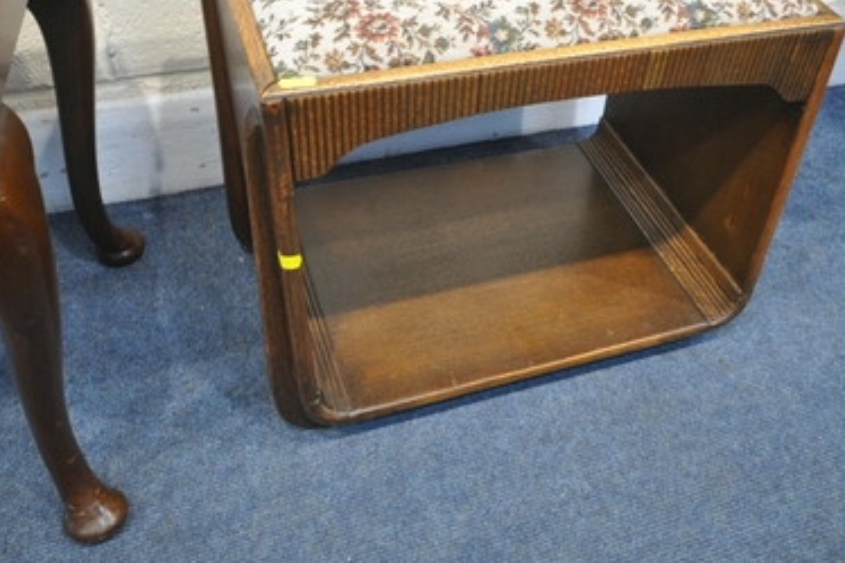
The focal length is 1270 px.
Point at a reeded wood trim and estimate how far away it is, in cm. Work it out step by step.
Pixel: (543, 84)
Opposite edges: (290, 125), (837, 39)
Size in pixels = √((837 - 290)² + (125 - 39)²) = 554 px
Actual size ≈ 44.4 cm
Depth = focal length · actual size / size in pixels = 1270 · 44.4 / 554 = 101.8 cm
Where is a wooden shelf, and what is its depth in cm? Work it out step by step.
Pixel: (495, 274)
Opposite edges: (310, 301), (703, 247)
Size in pixels = √((703 - 310)² + (301 - 247)²) = 397 px
Actual size ≈ 42.4 cm
Depth = focal length · actual size / size in pixels = 1270 · 42.4 / 397 = 135.6 cm
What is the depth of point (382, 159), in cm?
156.2
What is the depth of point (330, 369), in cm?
122.5
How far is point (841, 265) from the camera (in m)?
1.458
